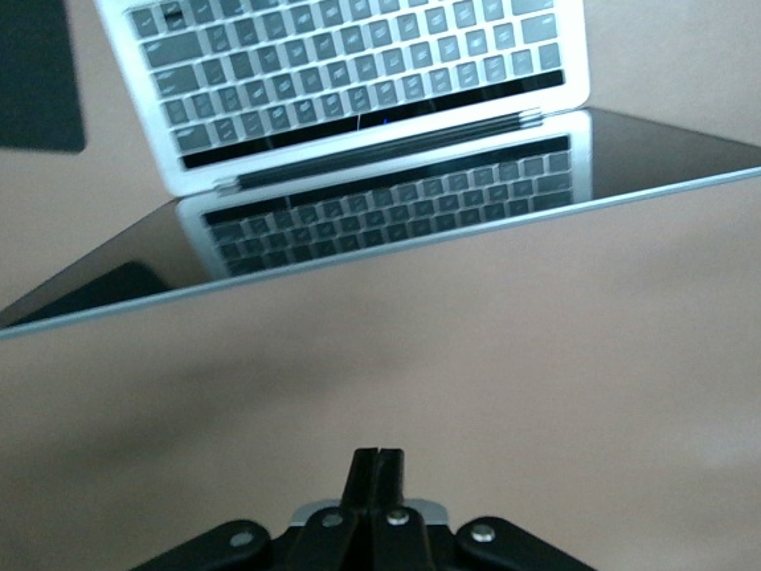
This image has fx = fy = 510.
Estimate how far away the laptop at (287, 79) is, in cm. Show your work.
Actual size ≈ 31.3 cm
Opposite edges: (125, 79), (588, 79)
Size in the image = 588 − 125 = 463 px
Depth = focal length × actual size / size in the image = 510 × 31.3 / 463 = 34.5 cm
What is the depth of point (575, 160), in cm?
25.0
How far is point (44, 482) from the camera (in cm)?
44.7
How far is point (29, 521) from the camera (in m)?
0.459
